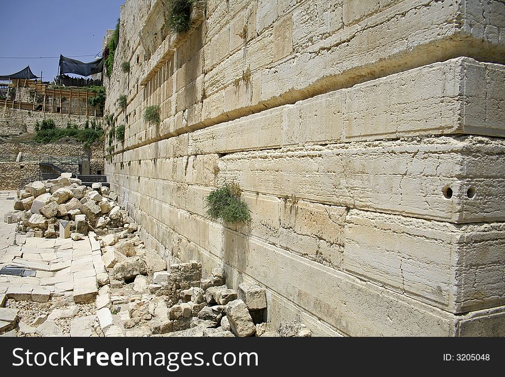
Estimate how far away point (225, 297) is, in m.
4.660
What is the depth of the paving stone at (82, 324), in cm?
521.5
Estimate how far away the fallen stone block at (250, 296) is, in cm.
420.7
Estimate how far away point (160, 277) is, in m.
6.398
